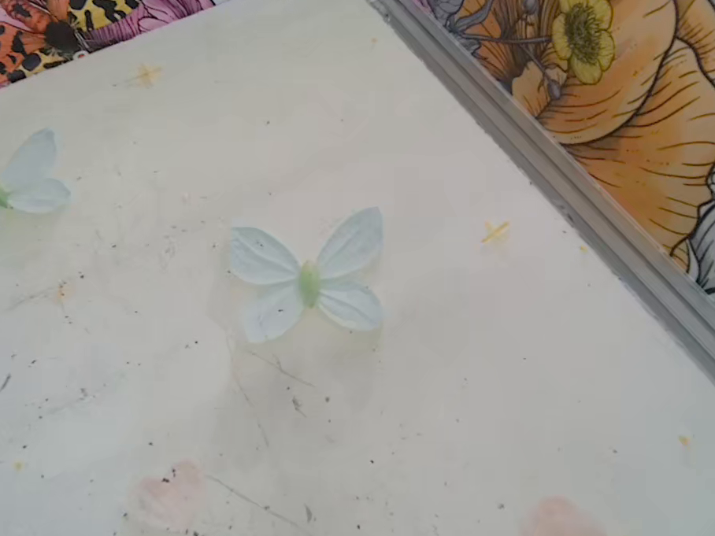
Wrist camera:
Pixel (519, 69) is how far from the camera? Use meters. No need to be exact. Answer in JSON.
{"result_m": 0.46}
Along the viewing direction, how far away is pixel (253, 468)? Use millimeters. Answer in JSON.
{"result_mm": 276}
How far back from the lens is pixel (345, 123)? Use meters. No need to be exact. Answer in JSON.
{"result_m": 0.40}
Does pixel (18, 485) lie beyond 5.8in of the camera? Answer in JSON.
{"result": true}
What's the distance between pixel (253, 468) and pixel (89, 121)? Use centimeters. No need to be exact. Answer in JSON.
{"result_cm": 29}
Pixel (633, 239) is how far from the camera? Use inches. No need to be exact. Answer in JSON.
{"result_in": 16}
